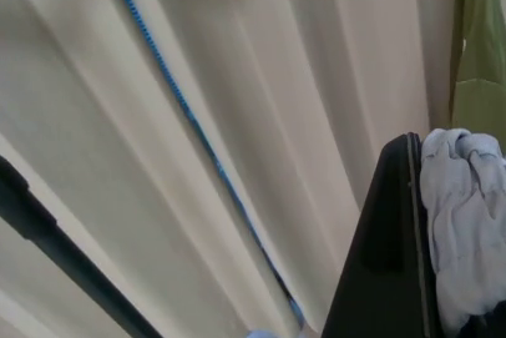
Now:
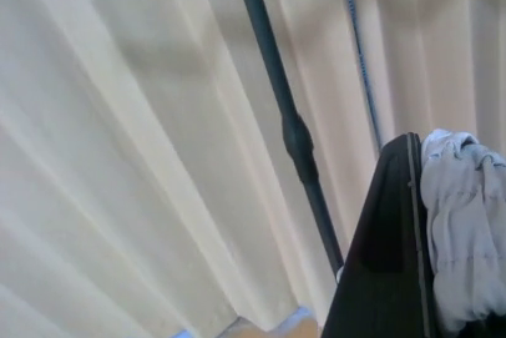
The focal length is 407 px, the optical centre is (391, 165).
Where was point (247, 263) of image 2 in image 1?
[67, 323]
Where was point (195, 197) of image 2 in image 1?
out of view
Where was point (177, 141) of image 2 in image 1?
out of view
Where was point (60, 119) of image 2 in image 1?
out of view
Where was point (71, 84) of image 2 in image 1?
out of view
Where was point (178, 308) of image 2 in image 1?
out of view
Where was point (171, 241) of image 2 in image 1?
out of view
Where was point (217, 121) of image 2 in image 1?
out of view
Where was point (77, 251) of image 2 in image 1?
out of view
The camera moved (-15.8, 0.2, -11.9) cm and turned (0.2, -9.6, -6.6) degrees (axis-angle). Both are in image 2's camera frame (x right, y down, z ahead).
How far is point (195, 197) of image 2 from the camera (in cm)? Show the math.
Same point in image 1: out of view, so can't triangulate
Estimated depth ≈ 80.4 cm
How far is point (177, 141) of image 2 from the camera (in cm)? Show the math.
Same point in image 1: out of view, so can't triangulate
Estimated depth ≈ 72.9 cm
